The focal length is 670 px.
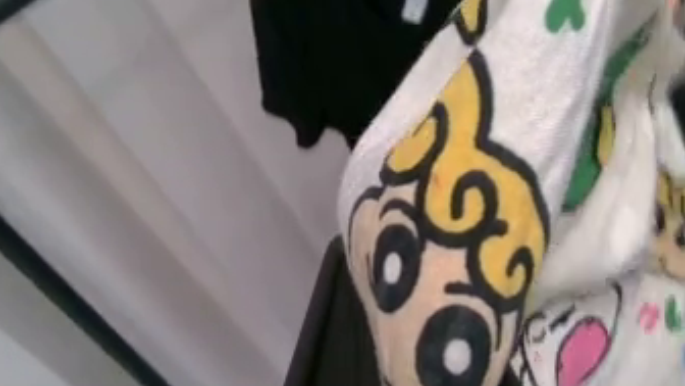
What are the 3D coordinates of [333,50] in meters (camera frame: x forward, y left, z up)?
(0.654, 0.010, 0.136)

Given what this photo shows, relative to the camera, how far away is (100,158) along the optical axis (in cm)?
100.2

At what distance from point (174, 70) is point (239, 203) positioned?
0.244 meters

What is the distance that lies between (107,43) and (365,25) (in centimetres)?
45.3

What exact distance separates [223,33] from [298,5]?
375mm

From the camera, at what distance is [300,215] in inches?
46.54

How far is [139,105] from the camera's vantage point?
963 mm

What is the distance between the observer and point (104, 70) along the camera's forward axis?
923mm

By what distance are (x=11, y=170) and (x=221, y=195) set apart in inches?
12.26

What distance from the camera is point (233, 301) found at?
1203mm

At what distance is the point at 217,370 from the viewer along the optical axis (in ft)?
4.031

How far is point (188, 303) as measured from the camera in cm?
116.2

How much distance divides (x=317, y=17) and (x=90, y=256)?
1.981ft

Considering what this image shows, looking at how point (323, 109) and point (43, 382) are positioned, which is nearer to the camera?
point (323, 109)

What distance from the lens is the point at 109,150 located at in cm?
99.5

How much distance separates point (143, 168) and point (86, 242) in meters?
0.150

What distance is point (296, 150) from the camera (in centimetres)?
112.2

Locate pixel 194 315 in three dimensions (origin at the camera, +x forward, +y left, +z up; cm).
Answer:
(117.3, 26.7, -22.0)

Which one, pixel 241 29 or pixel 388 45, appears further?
pixel 241 29

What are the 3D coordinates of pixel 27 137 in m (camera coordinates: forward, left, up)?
(0.929, 0.443, 0.077)
